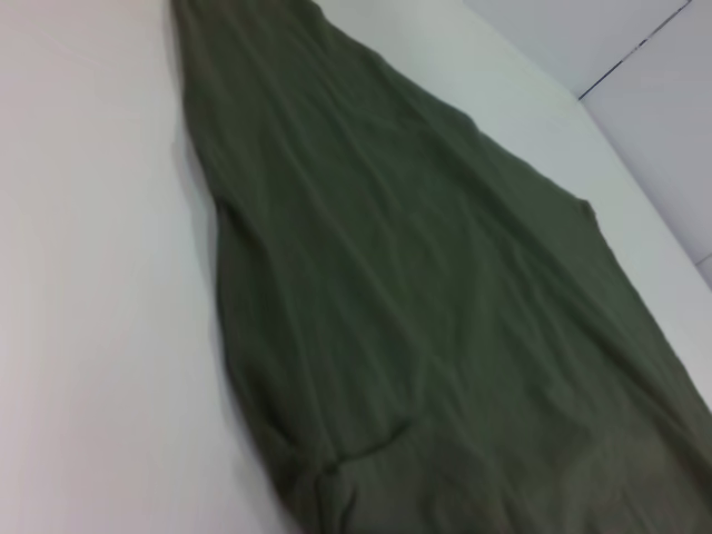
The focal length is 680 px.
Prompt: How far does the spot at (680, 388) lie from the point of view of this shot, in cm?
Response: 56.6 centimeters or so.

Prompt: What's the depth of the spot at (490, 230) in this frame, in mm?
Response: It's 500 millimeters away.

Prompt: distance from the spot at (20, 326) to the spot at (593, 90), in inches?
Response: 47.8 inches or so.

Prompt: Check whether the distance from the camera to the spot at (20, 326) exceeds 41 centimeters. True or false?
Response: False

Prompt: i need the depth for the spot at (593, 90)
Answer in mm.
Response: The camera is 1230 millimeters from the spot at (593, 90).

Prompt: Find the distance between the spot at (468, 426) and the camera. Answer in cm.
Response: Close to 31.4 centimeters.

